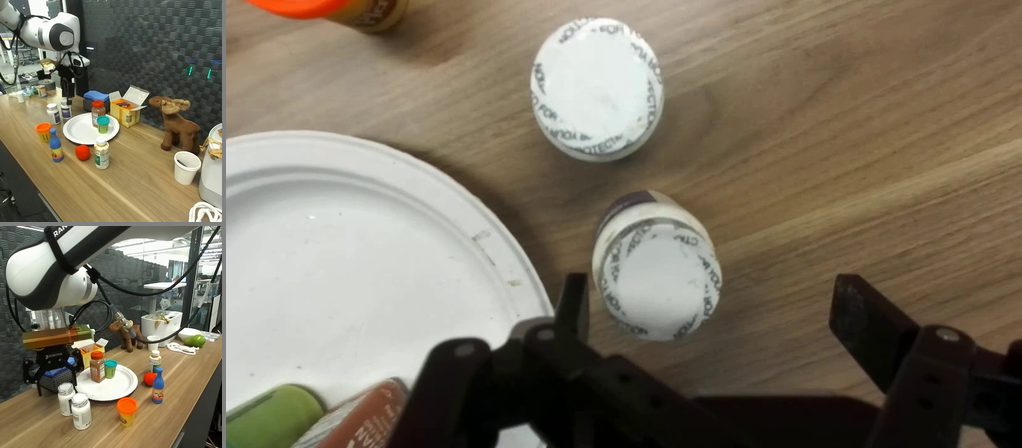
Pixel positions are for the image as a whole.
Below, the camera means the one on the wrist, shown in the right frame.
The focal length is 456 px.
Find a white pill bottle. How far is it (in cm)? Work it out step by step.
Position in the image: (658, 273)
Endpoints: (595, 285), (713, 247)
Apparent size = sqrt((713 - 595)^2 + (285 - 247)^2) = 124 px
Real size ≈ 4.1 cm
Depth = focal length * real size / apparent size = 456 * 4.1 / 124 = 15.1 cm
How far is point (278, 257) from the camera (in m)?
0.222
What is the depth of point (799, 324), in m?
0.241
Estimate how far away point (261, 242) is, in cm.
22.0
